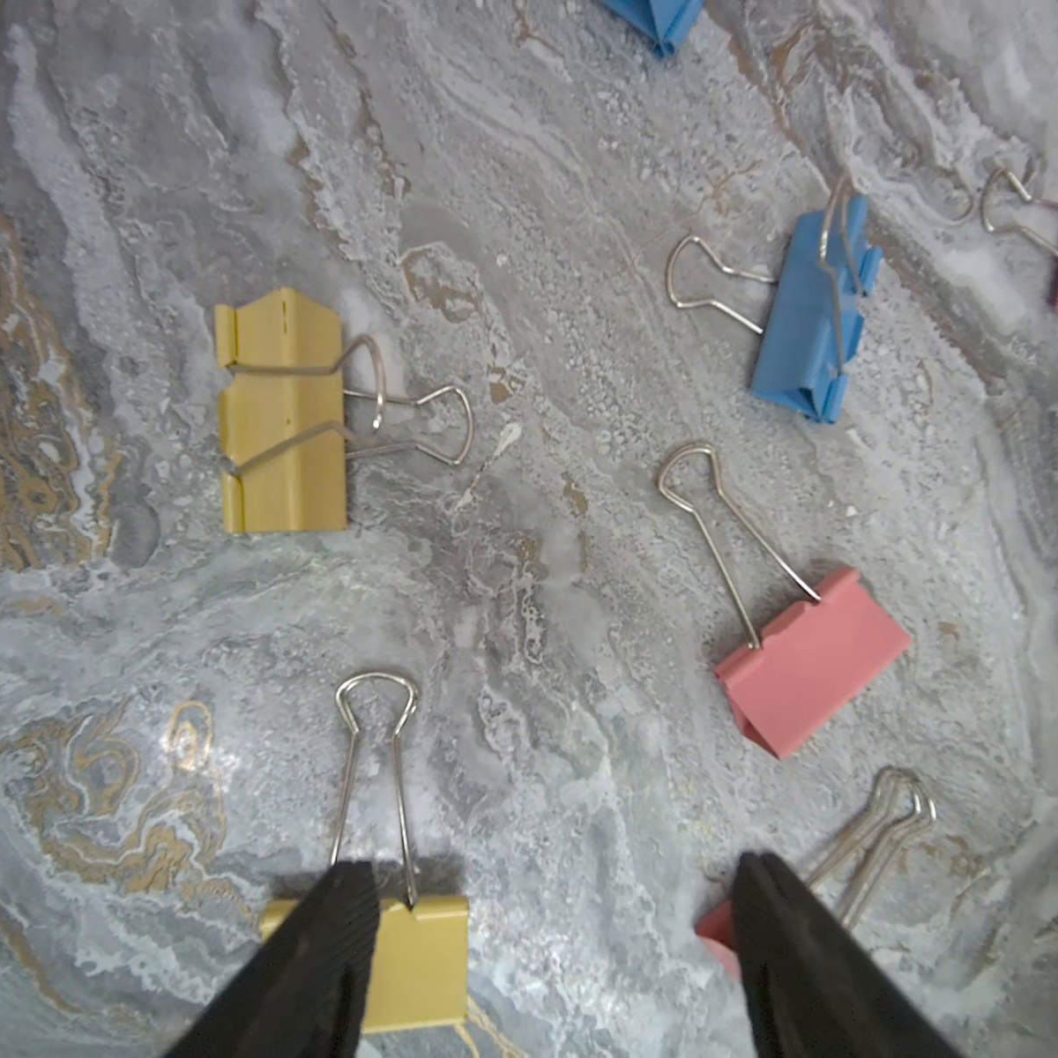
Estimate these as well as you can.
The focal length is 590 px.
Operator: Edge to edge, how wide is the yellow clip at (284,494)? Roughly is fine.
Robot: 0.03 metres
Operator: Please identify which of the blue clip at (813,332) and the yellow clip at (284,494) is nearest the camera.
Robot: the yellow clip
